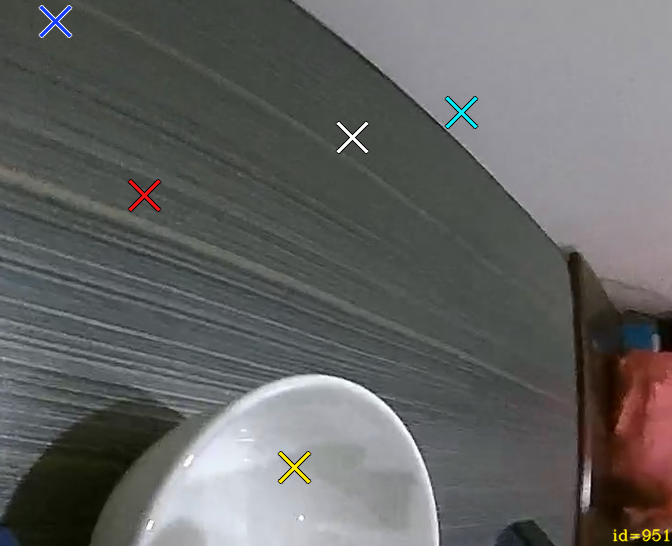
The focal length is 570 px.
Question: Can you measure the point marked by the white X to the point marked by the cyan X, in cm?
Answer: 39.8 centimetres

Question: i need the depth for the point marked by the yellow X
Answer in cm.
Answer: 15.8 centimetres

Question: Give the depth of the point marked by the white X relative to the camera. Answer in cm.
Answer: 27.2 centimetres

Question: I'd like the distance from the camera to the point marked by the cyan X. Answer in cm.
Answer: 62.7 centimetres

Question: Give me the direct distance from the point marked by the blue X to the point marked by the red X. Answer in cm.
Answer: 6.6 centimetres

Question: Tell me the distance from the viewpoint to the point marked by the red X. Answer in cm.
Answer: 17.2 centimetres

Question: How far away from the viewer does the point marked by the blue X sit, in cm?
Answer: 15.7 centimetres

